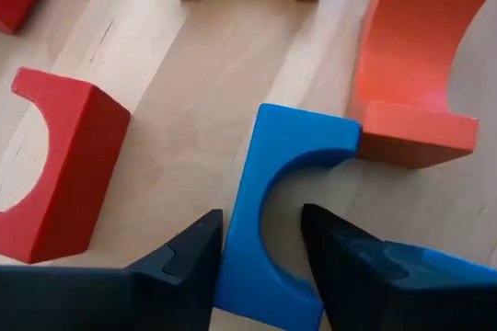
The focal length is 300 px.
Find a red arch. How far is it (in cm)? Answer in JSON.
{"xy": [49, 175], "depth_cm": 9.3}
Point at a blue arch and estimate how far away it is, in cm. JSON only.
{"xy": [246, 208], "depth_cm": 8.5}
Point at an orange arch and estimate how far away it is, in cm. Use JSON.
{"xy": [411, 87], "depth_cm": 9.6}
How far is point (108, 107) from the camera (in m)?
0.10
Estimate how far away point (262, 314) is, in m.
0.08
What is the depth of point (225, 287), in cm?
8.3
